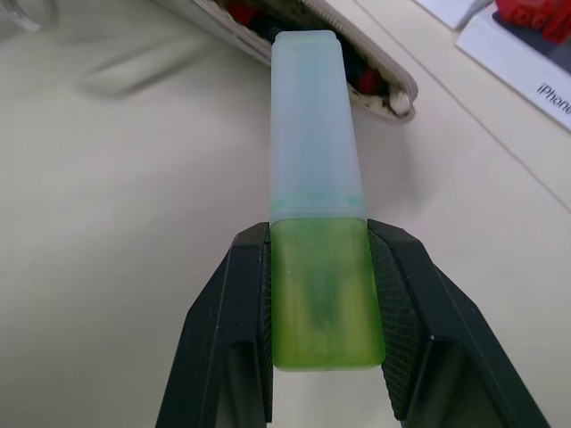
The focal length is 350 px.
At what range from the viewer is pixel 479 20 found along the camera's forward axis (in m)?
0.276

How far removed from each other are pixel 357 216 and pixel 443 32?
12.12 inches

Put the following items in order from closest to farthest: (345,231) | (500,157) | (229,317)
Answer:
(229,317) → (345,231) → (500,157)

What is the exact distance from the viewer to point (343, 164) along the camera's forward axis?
96mm

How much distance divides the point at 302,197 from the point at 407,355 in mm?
44

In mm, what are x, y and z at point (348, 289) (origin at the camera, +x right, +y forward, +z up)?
(15, 78, -17)

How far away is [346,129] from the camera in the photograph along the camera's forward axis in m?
0.103

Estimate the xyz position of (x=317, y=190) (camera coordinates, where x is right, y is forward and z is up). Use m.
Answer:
(0.009, 0.091, 0.006)

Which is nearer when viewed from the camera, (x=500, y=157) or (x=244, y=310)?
(x=244, y=310)

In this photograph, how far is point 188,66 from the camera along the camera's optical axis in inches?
8.50

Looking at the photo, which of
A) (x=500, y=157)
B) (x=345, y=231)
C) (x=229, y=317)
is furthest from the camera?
(x=500, y=157)

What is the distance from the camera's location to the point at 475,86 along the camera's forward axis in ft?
0.951

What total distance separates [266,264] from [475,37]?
304 mm

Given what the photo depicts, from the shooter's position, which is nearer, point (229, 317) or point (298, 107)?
point (229, 317)

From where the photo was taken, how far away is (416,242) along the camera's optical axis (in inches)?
2.97

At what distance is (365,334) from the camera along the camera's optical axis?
0.245ft

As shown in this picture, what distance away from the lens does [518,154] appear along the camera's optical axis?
0.261 m

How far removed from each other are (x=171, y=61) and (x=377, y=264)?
0.194m

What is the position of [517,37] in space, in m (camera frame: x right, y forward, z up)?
(0.182, 0.267, 0.135)

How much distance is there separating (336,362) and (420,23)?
1.097 feet

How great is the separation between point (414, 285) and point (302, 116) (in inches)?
2.39

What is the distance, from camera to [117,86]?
0.201 metres
